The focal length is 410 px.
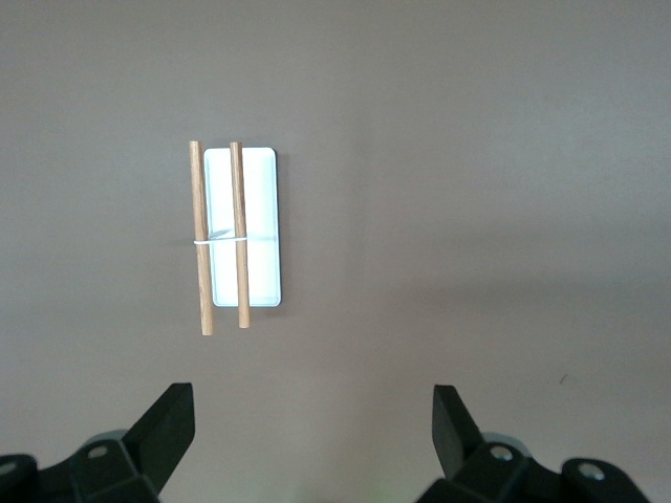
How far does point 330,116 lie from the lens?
0.60 m

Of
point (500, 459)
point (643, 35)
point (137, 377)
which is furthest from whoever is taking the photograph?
point (137, 377)

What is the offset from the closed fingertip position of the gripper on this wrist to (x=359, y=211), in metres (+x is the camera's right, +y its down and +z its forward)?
(0.041, -0.130, 0.454)

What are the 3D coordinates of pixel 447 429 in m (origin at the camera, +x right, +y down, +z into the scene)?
(0.034, 0.055, 0.128)

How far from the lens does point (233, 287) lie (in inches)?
24.77

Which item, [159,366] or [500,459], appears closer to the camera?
[500,459]

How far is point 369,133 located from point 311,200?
13.1cm

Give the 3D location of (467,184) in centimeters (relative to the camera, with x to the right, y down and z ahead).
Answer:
(19.2, -10.6, 60.7)

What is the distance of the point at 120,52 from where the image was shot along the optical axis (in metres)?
0.59

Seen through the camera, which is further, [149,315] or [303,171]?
[149,315]

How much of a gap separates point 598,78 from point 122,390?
886mm

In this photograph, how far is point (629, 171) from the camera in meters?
0.60

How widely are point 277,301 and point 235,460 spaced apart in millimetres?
296

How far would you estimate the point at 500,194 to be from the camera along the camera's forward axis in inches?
23.94

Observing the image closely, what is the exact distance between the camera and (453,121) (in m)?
0.59

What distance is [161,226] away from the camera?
63.2cm

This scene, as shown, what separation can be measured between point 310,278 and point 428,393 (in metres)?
0.27

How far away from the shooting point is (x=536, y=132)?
1.944ft

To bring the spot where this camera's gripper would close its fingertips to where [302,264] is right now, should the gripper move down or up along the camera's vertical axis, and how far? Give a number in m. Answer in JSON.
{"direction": "up", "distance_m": 0.049}

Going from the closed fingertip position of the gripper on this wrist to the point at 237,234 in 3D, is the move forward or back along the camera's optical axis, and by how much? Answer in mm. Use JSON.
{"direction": "forward", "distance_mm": 356}

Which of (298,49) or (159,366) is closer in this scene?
(298,49)

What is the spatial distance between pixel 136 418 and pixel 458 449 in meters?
0.72

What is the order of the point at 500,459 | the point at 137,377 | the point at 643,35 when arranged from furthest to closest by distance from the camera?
the point at 137,377 > the point at 643,35 > the point at 500,459

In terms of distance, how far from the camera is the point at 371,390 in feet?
2.17

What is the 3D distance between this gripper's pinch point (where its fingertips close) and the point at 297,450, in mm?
587

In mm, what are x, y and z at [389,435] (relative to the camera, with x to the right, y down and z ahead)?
(84, 299, 674)

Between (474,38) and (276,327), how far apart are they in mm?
522
